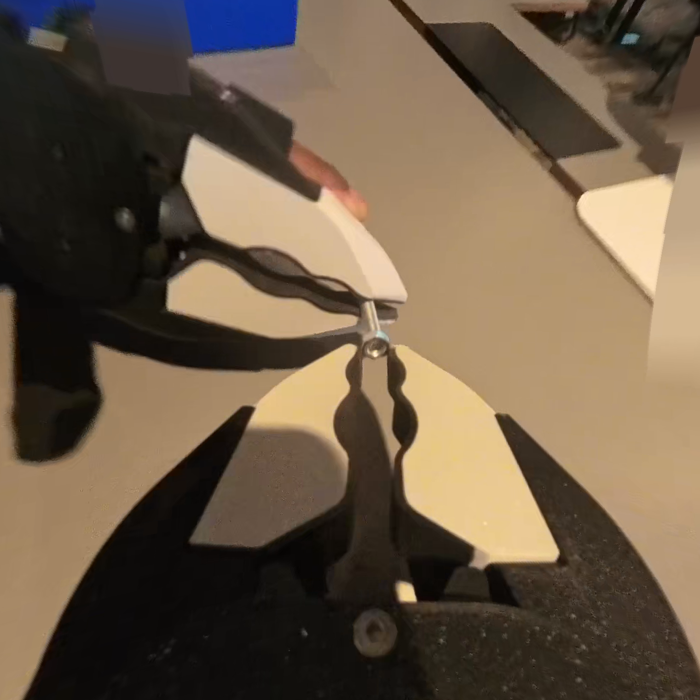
### What's the camera's distance to the surface at <443, 236>, in cm?
27.3 cm from the camera.

### From where the camera is, is the surface at <586, 604> the more distant one compared to the surface at <592, 96>? Return a boolean.
False

### depth of the surface at <137, 234>
Report lengths in cm.
Around 13.2 cm.

### What's the camera depth reading for the surface at <492, 439>, in cm?
Roughly 8.1 cm from the viewpoint.

### Estimate how far from the lens the surface at <187, 547> is. Report lengths in cm.
The surface at <187, 547> sits about 6.2 cm away.

